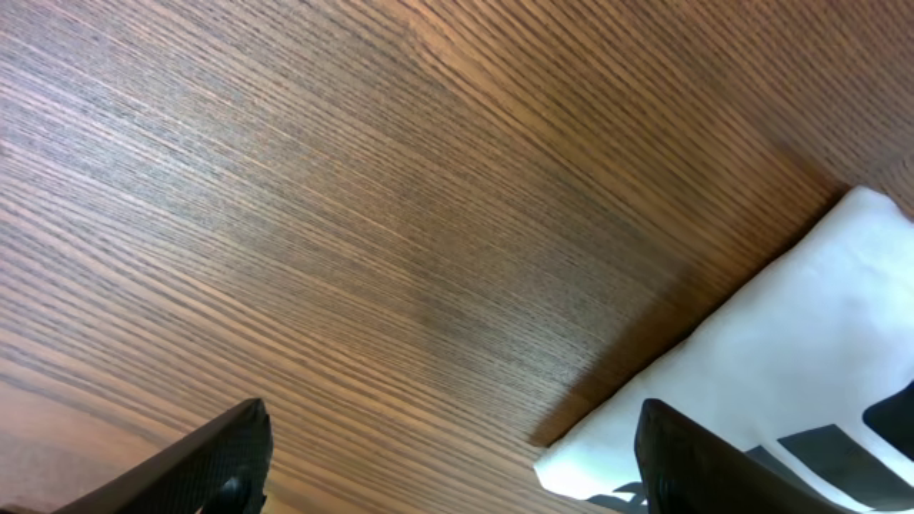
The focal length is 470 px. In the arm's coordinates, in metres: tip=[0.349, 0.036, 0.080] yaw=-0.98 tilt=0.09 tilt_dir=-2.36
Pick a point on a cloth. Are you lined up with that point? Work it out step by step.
Cloth: pixel (791, 366)
Where the gripper would land: (453, 221)
Offset right in the image: about 0.136 m
Offset up in the image: about -0.054 m
Image right, in the arm's axes = (cos(yaw), sin(yaw)) = (cos(-0.98), sin(-0.98)) = (0.557, -0.830)
Image up, in the arm's axes = (-sin(yaw), cos(yaw)) = (0.830, 0.557)
Move = offset right * image right + offset up * image up = 0.136 * (0.557, -0.830) + (-0.054) * (0.830, 0.557) = (0.031, -0.143) m
Target = tip + move = (0.349, 0.036) + (0.031, -0.143) = (0.380, -0.107) m
Length of the move = sqrt(0.031^2 + (-0.143)^2) = 0.146 m
Lined up (within 0.02 m)? 0.146 >= 0.02, so no
